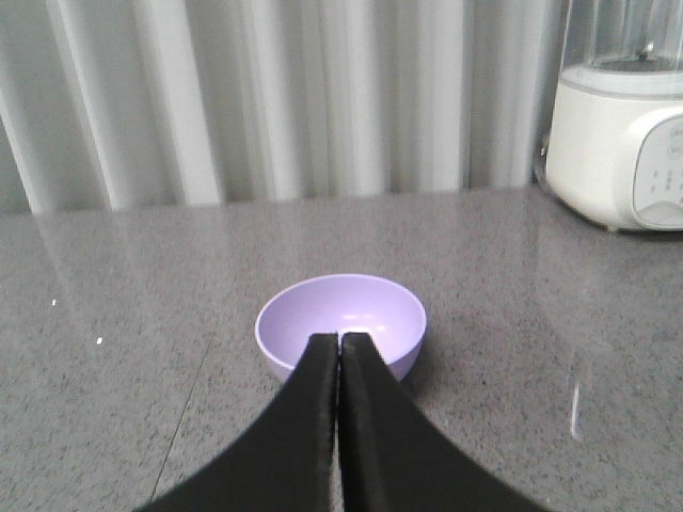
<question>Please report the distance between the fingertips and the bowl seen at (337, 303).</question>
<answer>14 inches</answer>
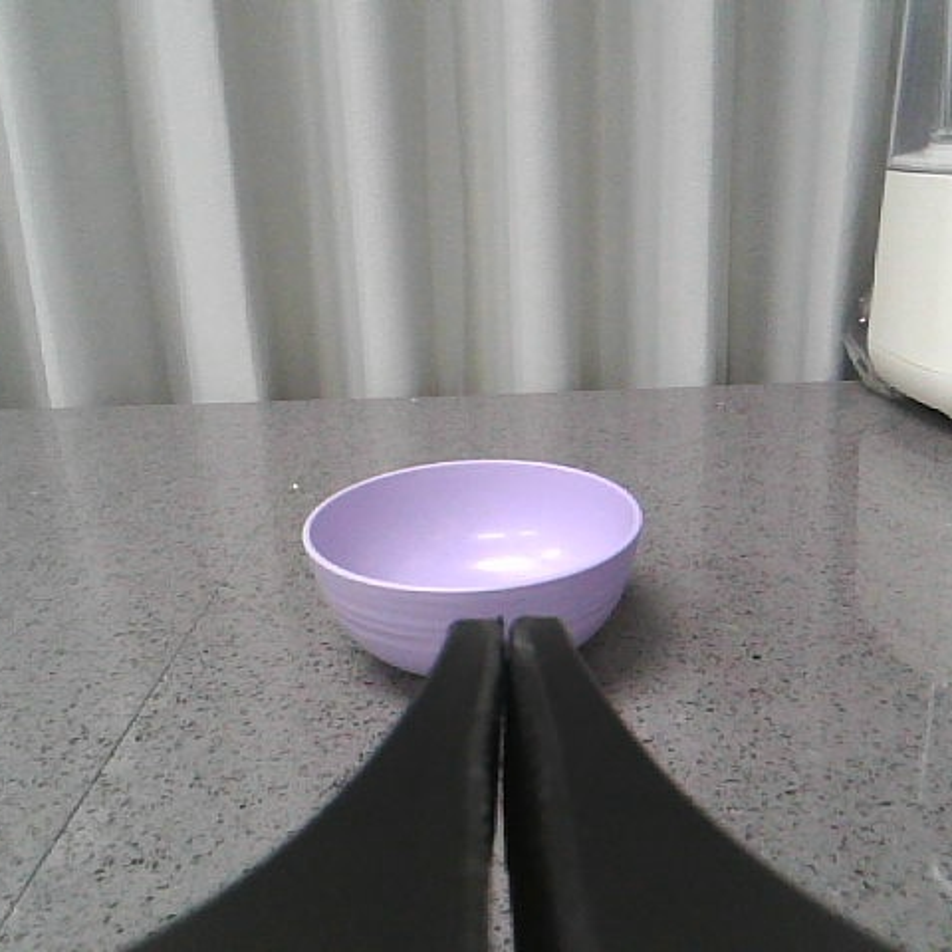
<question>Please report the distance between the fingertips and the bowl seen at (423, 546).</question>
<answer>12 inches</answer>
